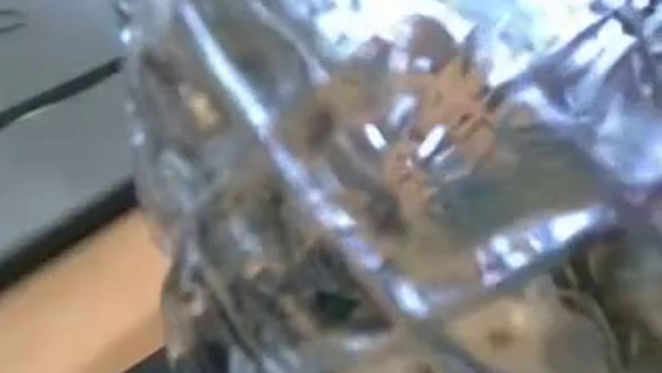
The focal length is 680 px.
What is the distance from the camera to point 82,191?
187.9 centimetres

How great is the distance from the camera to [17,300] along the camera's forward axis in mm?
571

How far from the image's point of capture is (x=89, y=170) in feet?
6.354

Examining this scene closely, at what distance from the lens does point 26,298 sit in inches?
22.52

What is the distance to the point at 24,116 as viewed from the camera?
2096 millimetres

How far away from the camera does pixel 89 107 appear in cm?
214.3

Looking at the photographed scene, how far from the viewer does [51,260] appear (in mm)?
599

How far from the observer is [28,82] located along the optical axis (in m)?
2.221

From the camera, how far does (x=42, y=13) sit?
8.253ft
